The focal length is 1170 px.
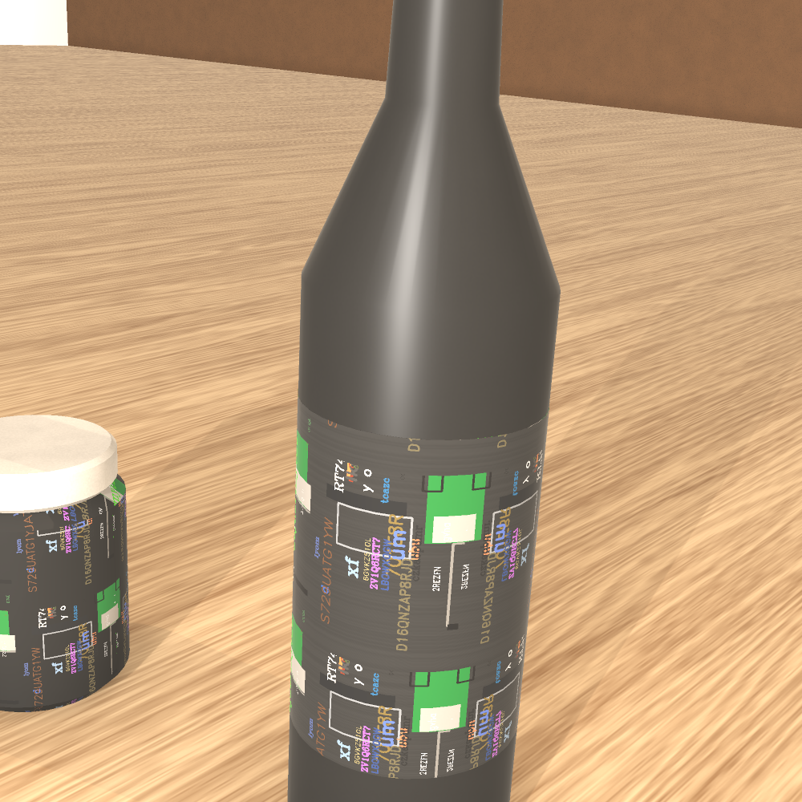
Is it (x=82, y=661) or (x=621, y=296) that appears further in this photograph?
(x=621, y=296)

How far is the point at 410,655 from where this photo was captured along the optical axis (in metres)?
0.341

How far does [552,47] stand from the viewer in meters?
3.583

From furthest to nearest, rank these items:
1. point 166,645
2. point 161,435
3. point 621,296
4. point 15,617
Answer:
1. point 621,296
2. point 161,435
3. point 166,645
4. point 15,617

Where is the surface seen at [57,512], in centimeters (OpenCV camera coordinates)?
(-12.4, 4.0, 42.1)

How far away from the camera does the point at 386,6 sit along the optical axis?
3.976m

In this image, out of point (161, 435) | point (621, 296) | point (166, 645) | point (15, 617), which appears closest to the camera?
point (15, 617)

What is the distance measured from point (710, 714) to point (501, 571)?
174 mm

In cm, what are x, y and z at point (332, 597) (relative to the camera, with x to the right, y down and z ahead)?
(-2.0, 5.8, 34.4)

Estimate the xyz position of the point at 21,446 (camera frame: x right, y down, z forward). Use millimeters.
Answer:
(-142, 17, 437)

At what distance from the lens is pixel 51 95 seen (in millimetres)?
2863

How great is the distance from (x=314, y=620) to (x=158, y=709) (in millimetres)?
130

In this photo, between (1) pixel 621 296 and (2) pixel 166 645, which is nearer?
(2) pixel 166 645

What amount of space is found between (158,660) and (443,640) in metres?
0.186

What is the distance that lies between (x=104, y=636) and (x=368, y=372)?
19.4cm

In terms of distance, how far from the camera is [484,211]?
31.3 cm

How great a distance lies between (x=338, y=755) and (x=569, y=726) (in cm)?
12.9

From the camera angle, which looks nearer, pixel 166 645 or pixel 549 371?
pixel 549 371

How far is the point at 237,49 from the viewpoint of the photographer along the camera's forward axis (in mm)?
4498

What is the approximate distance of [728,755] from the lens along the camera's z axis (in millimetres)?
442

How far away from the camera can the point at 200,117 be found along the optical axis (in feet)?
8.412

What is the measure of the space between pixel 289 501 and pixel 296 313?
40.6 cm

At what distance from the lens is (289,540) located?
59.6 centimetres
